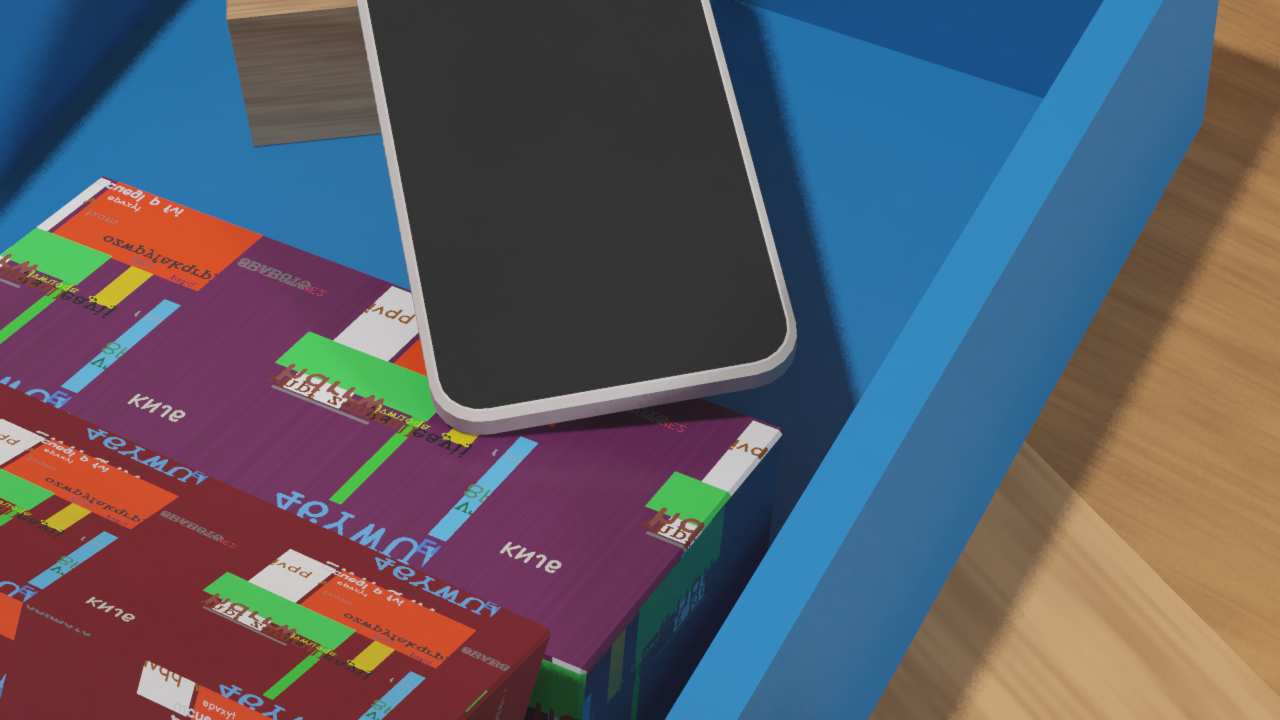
1. Depth estimate for the surface at (778, 551), please.
548 mm
2. Between the surface at (1126, 267) and the surface at (534, 576), what's closest to the camera?
the surface at (534, 576)
3. Could you check if the surface at (146, 235) is closer to the camera than 1000 mm?
yes
4. Not the pixel distance, the real one: how far is the surface at (1126, 267) from the surface at (534, 576)?
189 mm
5. What depth does the camera see the surface at (183, 390) at?
606 mm
6. Is the surface at (666, 653) less than 1200 mm from the camera?
yes
